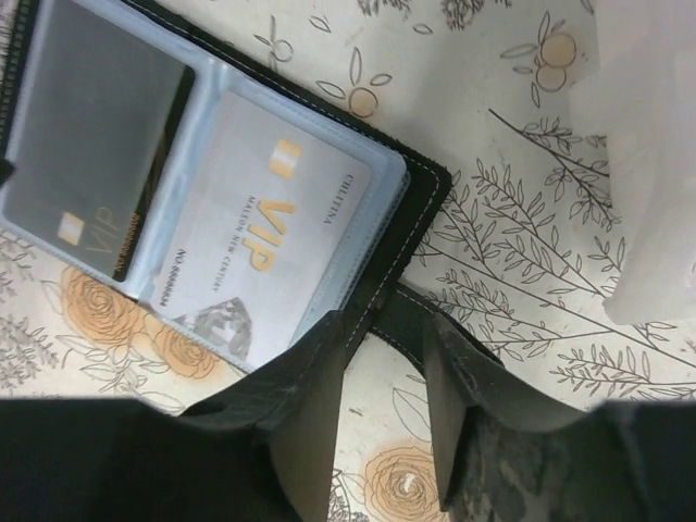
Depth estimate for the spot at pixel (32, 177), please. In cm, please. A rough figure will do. 18cm
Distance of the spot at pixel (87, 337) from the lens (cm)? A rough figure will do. 21cm
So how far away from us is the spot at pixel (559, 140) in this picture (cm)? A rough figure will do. 14cm
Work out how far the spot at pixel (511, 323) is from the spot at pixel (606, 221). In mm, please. 45mm
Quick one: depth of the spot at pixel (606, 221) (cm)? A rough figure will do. 14cm
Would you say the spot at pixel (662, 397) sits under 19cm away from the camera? yep
